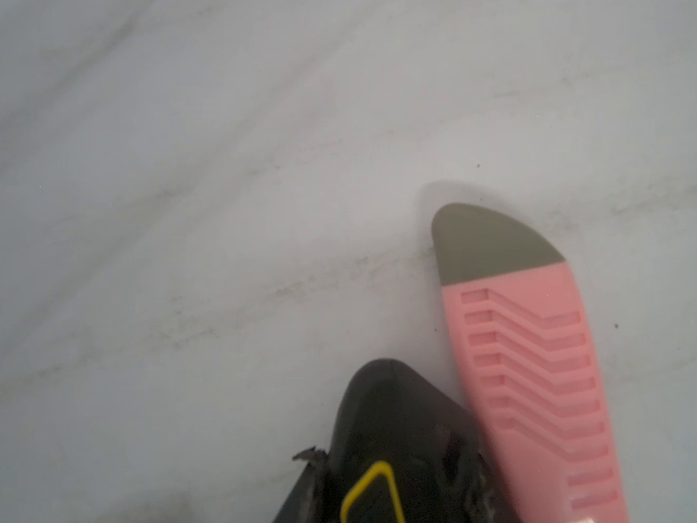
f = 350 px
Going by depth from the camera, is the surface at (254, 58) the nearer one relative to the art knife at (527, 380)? no
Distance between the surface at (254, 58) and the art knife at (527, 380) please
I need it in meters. About 0.117m.
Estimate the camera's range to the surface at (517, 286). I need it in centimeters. Around 8.1cm.
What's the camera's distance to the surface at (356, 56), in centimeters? Maybe 11.0cm.
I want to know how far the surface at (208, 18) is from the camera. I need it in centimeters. Looks like 12.0cm.
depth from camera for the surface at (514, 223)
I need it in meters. 0.093m, roughly.
